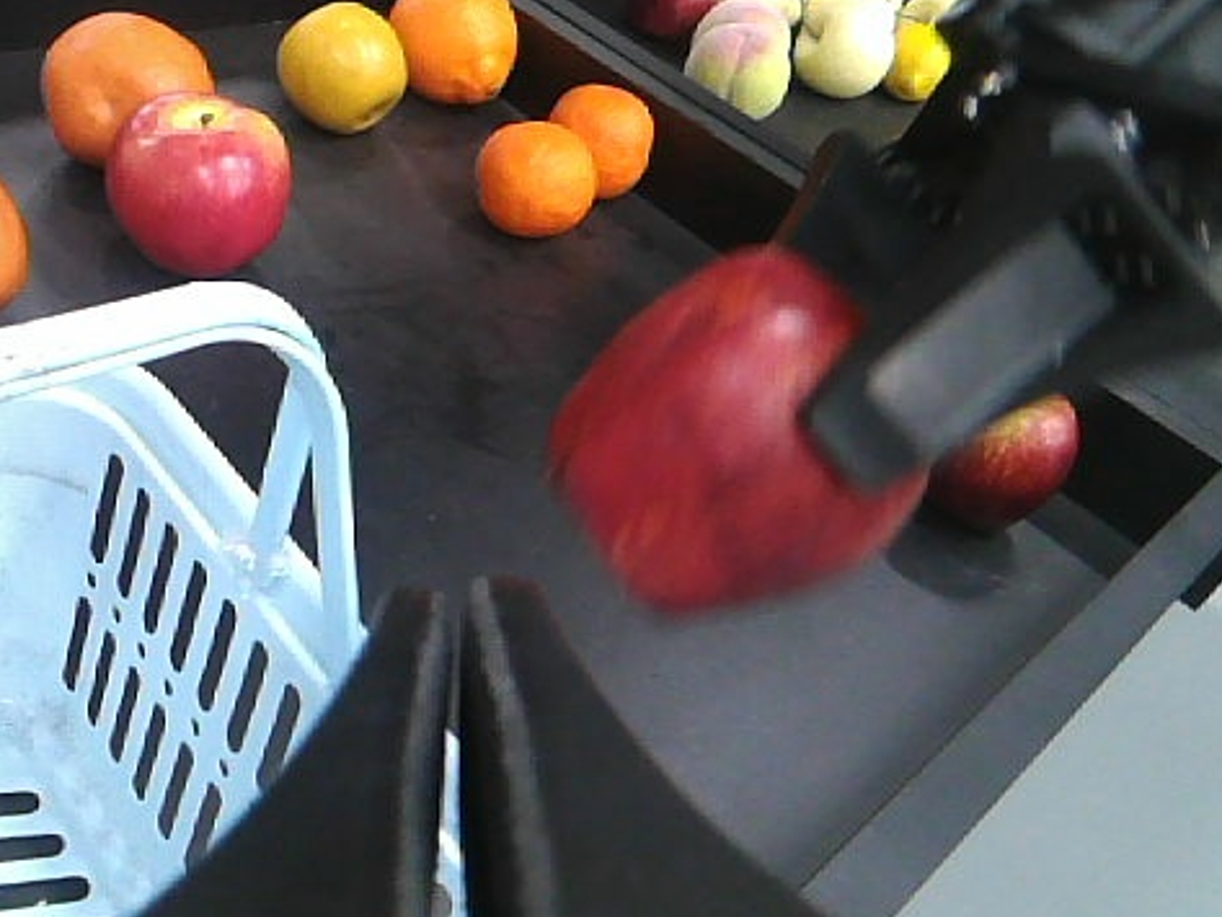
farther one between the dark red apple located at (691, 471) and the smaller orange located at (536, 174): the smaller orange
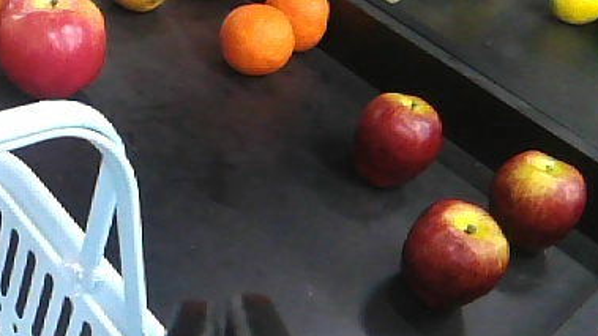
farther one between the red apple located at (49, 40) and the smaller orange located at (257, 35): the smaller orange
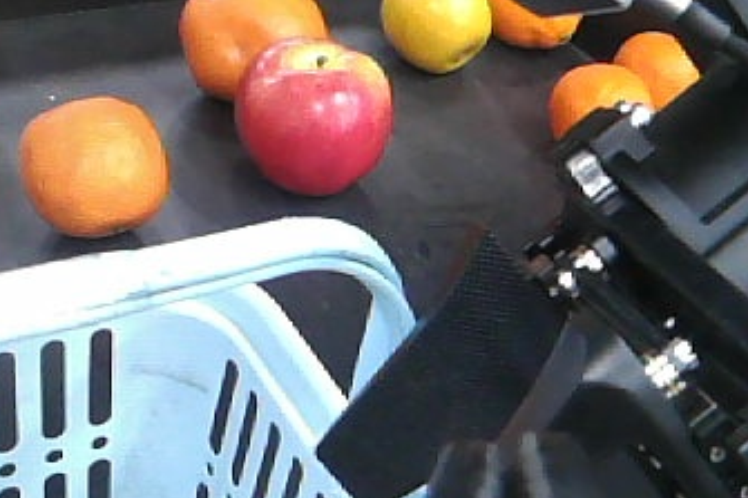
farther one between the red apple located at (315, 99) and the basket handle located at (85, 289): the red apple
